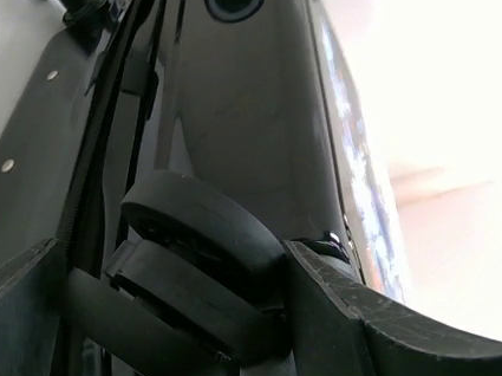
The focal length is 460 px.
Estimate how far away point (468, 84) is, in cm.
72.6
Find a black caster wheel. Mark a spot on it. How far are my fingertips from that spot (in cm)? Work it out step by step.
Where the fingertips would meet: at (176, 249), depth ≈ 14.9 cm
Black caster wheel: at (171, 209), depth ≈ 12.3 cm
Forward = object depth - fingertip depth = 12.3 - 14.9 = -2.6 cm
Right of the fingertips ≈ 0.0 cm
Down from the fingertips ≈ -1.3 cm
Straight-line distance = sqrt(forward^2 + right^2 + down^2) = sqrt((-2.6)^2 + 0.0^2 + (-1.3)^2) = 2.9 cm
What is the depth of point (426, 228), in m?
0.937
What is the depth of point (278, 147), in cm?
19.9
